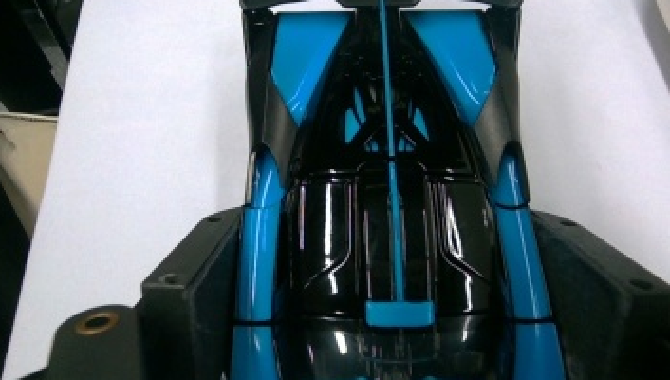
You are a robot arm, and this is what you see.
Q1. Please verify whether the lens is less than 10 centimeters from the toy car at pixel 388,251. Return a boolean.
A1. True

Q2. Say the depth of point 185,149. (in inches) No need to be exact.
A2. Approx. 5 inches.

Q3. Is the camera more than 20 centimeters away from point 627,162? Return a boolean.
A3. False

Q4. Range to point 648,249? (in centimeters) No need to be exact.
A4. Approx. 11 centimeters.

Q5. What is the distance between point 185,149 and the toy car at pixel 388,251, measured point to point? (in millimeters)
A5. Approx. 79 millimeters.

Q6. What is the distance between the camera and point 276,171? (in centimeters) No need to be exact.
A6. Approx. 8 centimeters.

